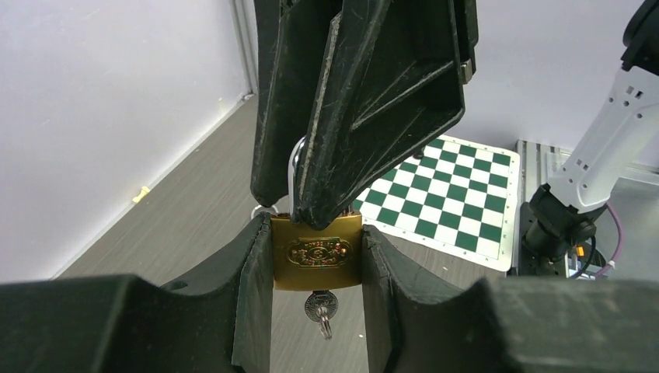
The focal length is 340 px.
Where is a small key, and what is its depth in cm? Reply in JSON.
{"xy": [321, 305], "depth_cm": 14.0}
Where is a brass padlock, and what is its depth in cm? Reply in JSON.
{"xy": [316, 256], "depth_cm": 13.3}
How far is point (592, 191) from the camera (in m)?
0.45
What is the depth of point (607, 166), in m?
0.42
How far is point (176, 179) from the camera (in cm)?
73.6
